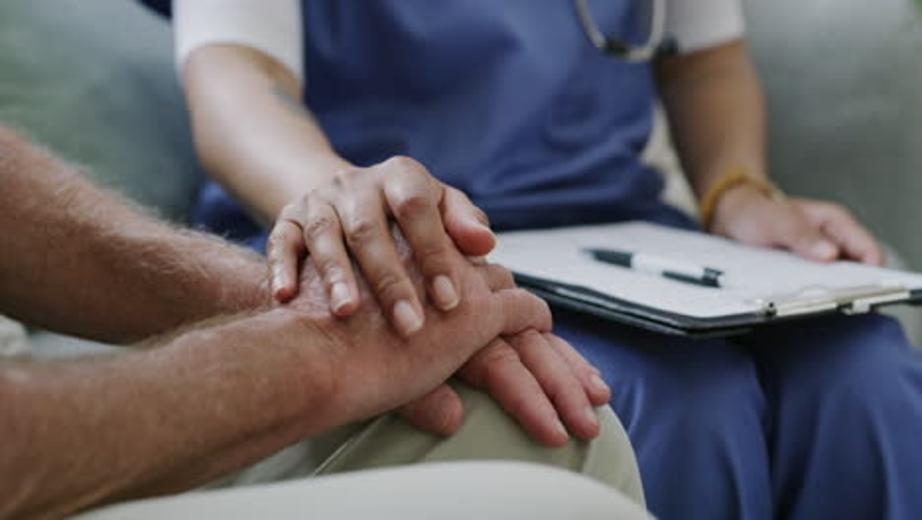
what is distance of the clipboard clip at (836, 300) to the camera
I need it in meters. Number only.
1.106
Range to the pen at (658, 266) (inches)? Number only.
46.5
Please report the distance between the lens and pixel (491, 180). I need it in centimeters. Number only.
140.3
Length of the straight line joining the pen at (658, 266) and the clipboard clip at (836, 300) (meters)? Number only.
0.147
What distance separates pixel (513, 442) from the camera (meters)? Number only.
0.968
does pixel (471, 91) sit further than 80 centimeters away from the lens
Yep
